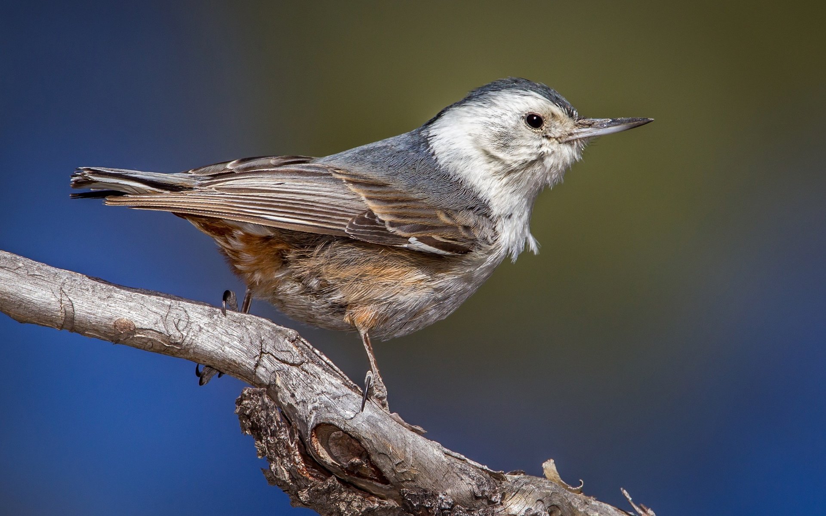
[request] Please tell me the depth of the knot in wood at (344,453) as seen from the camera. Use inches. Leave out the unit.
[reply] 7.7
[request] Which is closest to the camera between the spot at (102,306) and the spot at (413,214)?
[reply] spot at (102,306)
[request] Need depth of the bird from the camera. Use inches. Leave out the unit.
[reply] 8.7
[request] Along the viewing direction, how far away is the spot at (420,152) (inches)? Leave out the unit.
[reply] 9.5
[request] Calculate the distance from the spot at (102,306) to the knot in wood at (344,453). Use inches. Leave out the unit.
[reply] 2.3
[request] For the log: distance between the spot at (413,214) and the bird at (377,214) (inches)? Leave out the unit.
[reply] 0.4
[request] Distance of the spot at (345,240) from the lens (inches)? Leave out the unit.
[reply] 8.6
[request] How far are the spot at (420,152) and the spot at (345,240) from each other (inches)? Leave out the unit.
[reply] 1.4
